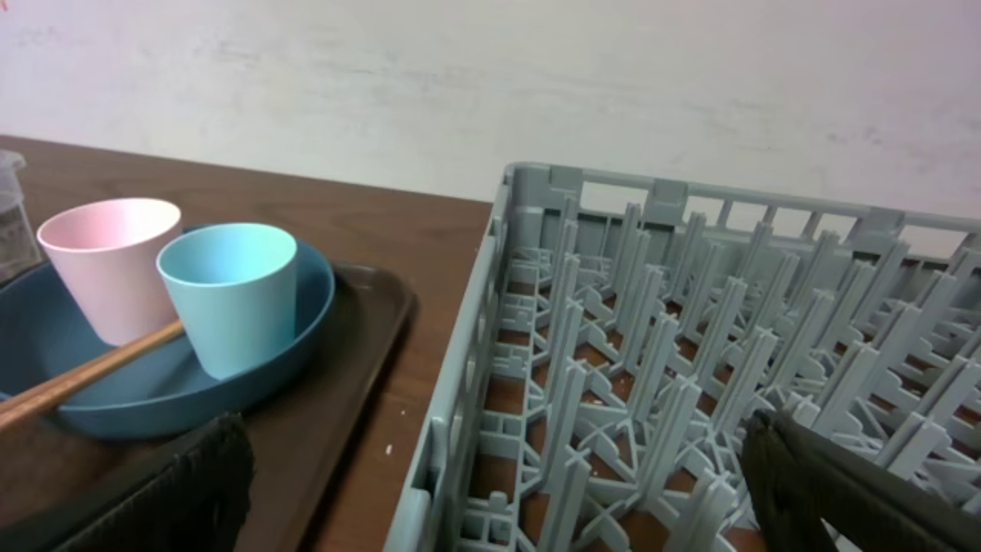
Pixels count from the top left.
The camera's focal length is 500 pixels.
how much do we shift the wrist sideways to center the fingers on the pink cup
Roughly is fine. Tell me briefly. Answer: Looks like 230 millimeters to the left.
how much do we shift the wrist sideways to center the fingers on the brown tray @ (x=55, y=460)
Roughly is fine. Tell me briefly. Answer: Looks like 232 millimeters to the left.
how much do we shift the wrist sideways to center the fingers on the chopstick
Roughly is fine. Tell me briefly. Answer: Looks like 207 millimeters to the left.
